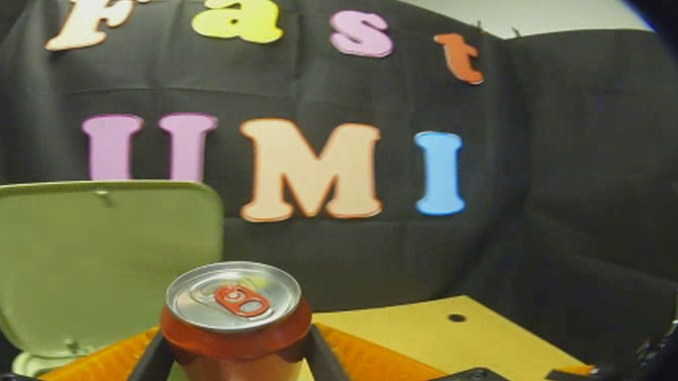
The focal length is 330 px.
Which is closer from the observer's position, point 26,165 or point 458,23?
point 26,165

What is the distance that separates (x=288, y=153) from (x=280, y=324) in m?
0.661

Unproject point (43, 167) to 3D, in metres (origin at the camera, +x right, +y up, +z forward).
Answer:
(-0.677, 0.076, 0.505)

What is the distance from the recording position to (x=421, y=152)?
2.910 ft

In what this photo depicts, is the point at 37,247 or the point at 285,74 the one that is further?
the point at 285,74

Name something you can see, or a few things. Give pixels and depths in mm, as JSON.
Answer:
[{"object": "red pop can", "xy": [233, 335], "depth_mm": 103}]

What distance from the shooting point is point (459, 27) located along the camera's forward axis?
946 millimetres

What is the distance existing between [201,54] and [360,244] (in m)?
0.691

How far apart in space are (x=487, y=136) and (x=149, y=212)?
0.968 metres

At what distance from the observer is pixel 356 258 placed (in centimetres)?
83.6

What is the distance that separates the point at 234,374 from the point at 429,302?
3.193 feet

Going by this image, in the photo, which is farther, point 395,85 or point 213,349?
point 395,85

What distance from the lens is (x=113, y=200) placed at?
19.7 cm

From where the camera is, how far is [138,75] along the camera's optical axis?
23.96 inches

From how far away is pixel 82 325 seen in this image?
7.68 inches

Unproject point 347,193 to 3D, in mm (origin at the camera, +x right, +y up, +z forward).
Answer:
(21, -9, 808)

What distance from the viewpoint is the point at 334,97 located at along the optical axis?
81.0 centimetres

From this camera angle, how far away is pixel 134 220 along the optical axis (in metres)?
0.213
